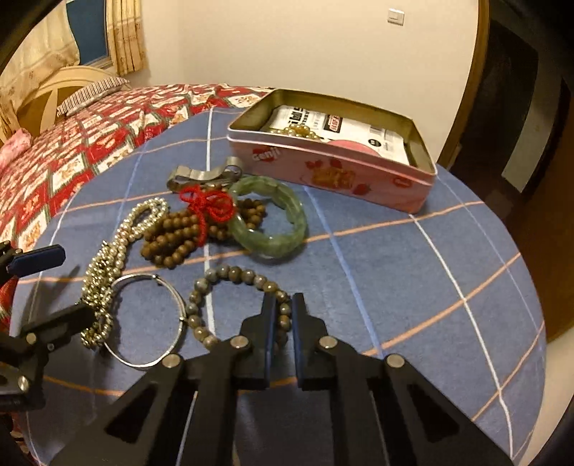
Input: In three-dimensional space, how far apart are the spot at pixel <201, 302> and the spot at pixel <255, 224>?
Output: Roughly 6.5 centimeters.
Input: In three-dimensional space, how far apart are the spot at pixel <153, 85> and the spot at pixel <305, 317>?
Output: Roughly 250.0 centimeters.
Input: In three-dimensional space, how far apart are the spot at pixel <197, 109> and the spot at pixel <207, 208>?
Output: Roughly 33.1 centimeters.
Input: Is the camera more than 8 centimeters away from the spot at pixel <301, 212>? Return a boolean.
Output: True
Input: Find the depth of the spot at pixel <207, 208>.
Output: The spot at pixel <207, 208> sits about 13.7 centimeters away.
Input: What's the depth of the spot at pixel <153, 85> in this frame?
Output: Approximately 148.8 centimeters.
